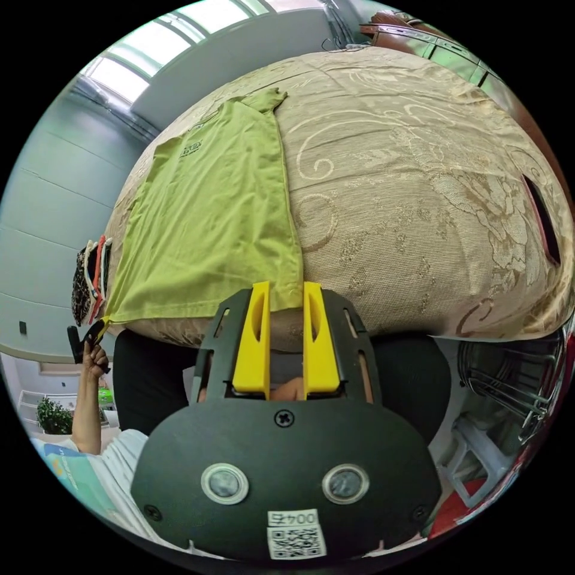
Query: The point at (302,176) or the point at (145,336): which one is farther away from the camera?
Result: I'd go with the point at (145,336).
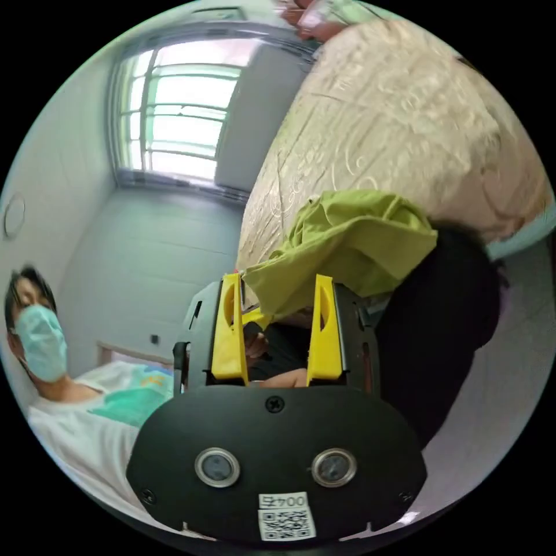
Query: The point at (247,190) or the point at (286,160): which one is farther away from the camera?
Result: I'd go with the point at (247,190).
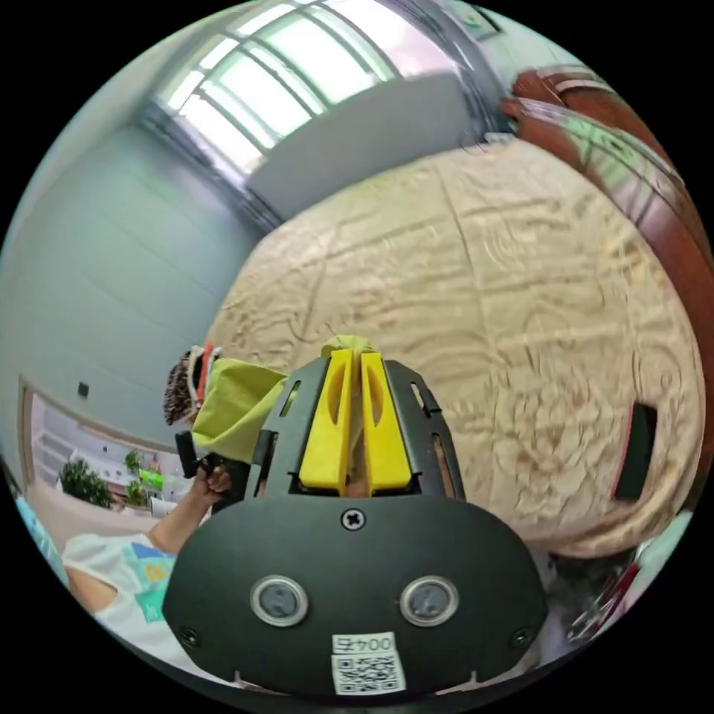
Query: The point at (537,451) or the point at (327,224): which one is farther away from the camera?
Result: I'd go with the point at (327,224).
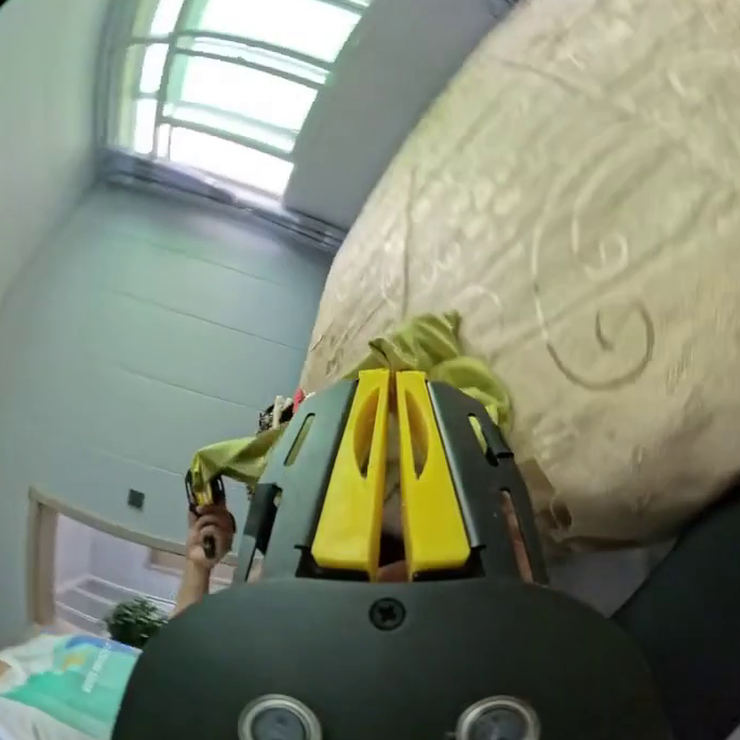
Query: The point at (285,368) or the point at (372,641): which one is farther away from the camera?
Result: I'd go with the point at (285,368).
